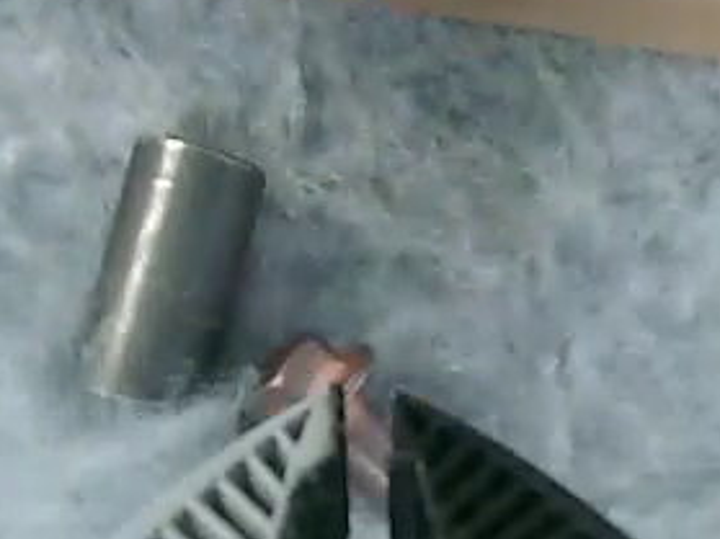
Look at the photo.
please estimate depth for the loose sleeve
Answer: 14 centimeters.
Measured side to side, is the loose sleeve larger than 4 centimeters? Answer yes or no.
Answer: No.
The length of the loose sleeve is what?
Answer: 3 centimeters.
